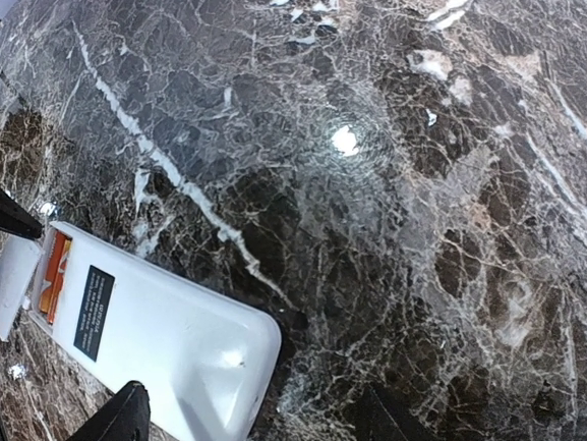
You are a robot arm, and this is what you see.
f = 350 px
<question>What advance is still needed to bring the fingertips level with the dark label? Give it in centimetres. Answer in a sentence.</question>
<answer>Measured along the approach axis, the fingertips are short of the dark label by 4.3 centimetres.</answer>
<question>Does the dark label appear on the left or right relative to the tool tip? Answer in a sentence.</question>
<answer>For alignment with the dark label, the direction of travel is left.</answer>
